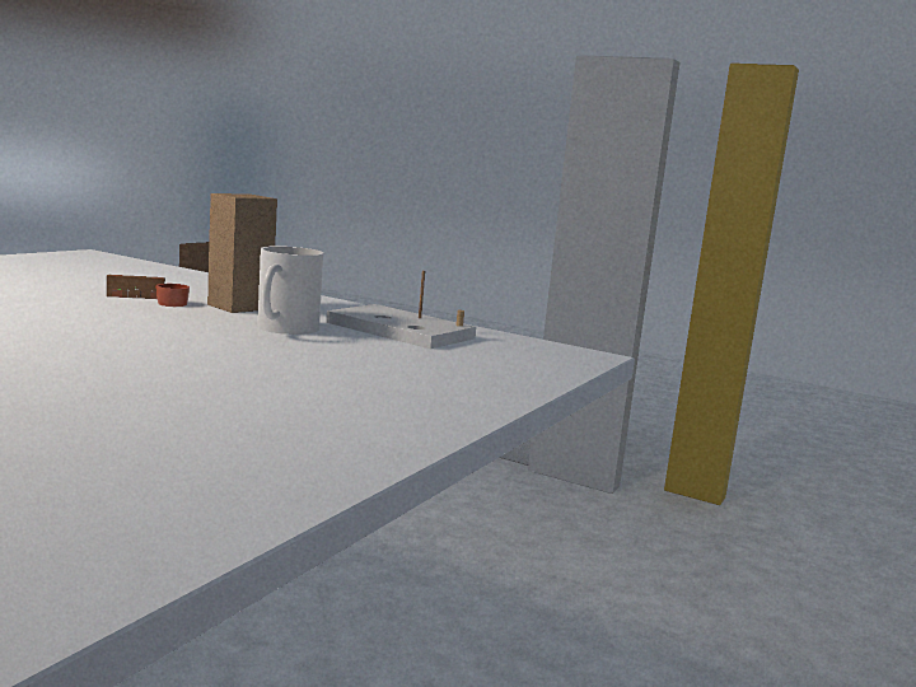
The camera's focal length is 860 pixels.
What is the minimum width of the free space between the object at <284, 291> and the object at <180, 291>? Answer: about 5.2 inches
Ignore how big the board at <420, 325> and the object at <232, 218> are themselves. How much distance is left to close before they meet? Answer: about 3.9 inches
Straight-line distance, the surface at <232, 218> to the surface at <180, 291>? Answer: about 5.0 inches
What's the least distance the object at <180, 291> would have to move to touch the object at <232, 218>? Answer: about 1.0 inches
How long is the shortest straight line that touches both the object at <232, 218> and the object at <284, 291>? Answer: about 2.5 inches
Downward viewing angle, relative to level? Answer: about 13°
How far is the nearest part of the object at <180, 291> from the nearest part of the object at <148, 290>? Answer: about 0.4 inches
